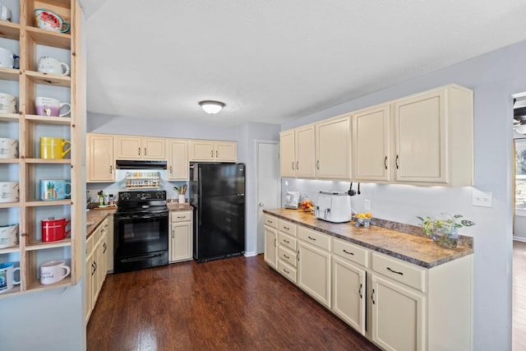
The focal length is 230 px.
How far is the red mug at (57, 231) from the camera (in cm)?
124.6
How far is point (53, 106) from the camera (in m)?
1.235
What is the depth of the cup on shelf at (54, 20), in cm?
122.9
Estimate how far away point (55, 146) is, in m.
1.244
